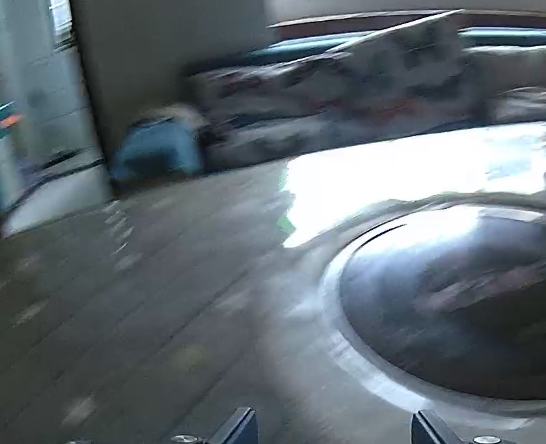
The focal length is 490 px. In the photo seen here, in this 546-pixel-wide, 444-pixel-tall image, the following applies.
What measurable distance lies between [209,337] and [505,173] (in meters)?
0.361

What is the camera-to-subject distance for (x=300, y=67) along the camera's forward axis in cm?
182.7

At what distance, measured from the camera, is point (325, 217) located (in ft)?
1.457

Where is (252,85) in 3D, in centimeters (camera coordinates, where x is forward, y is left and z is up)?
(182.3, 8.6, 52.7)

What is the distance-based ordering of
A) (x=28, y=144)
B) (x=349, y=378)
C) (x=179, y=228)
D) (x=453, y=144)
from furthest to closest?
(x=28, y=144), (x=453, y=144), (x=179, y=228), (x=349, y=378)

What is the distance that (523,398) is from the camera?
0.706ft

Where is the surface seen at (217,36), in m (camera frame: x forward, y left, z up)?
(1.986, 0.255, 0.803)

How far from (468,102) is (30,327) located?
1921 millimetres

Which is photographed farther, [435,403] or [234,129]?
[234,129]

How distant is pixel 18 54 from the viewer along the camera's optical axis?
150.81 inches

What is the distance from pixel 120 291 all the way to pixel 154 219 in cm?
14.1

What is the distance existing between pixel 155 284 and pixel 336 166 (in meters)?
0.273

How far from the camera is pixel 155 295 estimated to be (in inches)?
14.52

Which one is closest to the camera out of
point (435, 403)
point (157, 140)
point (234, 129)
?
point (435, 403)

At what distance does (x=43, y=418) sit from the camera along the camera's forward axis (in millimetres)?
261

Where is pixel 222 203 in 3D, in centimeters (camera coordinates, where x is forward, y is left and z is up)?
(51.7, 5.4, 2.0)

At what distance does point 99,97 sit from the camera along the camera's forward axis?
78.52 inches

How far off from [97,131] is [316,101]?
965 millimetres

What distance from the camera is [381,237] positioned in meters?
0.395

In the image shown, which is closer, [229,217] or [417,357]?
[417,357]

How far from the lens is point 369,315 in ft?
0.997

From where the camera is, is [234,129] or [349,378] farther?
[234,129]

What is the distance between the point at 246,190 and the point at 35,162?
158.63 inches
